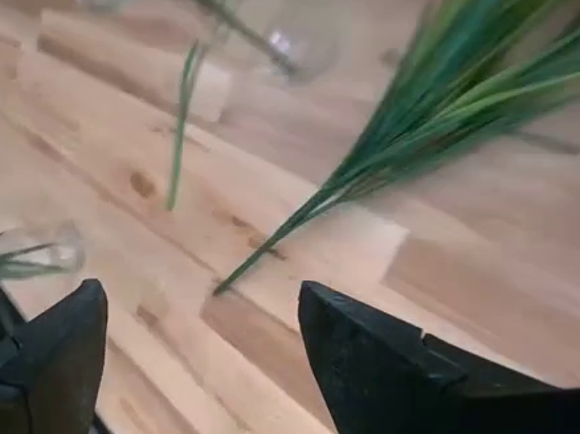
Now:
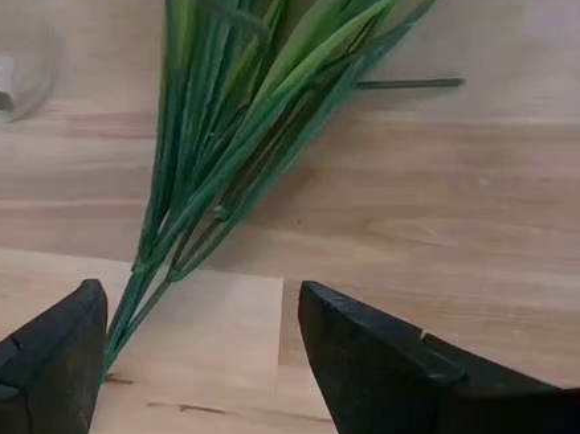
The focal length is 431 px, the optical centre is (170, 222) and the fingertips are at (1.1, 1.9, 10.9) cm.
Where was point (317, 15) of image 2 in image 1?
[500, 78]
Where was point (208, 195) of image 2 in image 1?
[385, 160]
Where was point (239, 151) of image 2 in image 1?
[412, 142]
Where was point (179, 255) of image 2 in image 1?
[349, 191]
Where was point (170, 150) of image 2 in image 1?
[373, 129]
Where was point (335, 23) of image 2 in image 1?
[511, 90]
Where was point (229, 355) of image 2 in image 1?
[351, 266]
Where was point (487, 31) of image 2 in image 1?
out of view
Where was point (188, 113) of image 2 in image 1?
[394, 111]
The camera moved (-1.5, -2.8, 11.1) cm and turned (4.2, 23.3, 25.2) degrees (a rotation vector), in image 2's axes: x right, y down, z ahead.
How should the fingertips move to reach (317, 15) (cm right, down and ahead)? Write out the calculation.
In image 1: (500, 78)
Lens distortion: small
Without the rotation = (500, 78) rotated by (-4.2, -23.3, -25.2) degrees = (213, 62)
Parallax in x = 213 - 317 = -104 px
Pixels from centre = 213 - 170 = 43 px
Depth = (focal length * move right - pixels from centre * move ahead) / parallax = (431 * (-1.5) - 43 * 11.1) / (-104) = (-646.5 - 477.3) / (-104) = -1123.8 / (-104) = 10.8 cm
Right of the camera = (x - centre x) * depth / focal length = (317 - 170) * 10.8 / 431 = 3.7 cm
Down from the camera = (y - centre y) * depth / focal length = (15 - 222) * 10.8 / 431 = -5.2 cm
Offset = (right, down, depth) - fingertips = (3.7, -5.2, 10.8) - (1.1, 1.9, 10.9) = (2.6, -7.1, -0.1) cm
Would closing now pinch that exact spot? no
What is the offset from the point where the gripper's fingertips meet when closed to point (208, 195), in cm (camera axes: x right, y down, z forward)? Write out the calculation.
In image 1: (385, 160)
Lens distortion: small
Without the rotation = (385, 160) rotated by (-4.2, -23.3, -25.2) degrees = (164, 155)
Parallax in x = 164 - 208 = -44 px
Pixels from centre = 164 - 170 = -6 px
Depth = (focal length * move right - pixels from centre * move ahead) / parallax = (431 * (-1.5) - (-6) * 11.1) / (-44) = (-646.5 - (-66.6)) / (-44) = -579.9 / (-44) = 13.2 cm
Right of the camera = (x - centre x) * depth / focal length = (208 - 170) * 13.2 / 431 = 1.2 cm
Down from the camera = (y - centre y) * depth / focal length = (195 - 222) * 13.2 / 431 = -0.8 cm
Offset = (right, down, depth) - fingertips = (1.2, -0.8, 13.2) - (1.1, 1.9, 10.9) = (0.1, -2.7, 2.3) cm
Would closing now pinch that exact spot? no
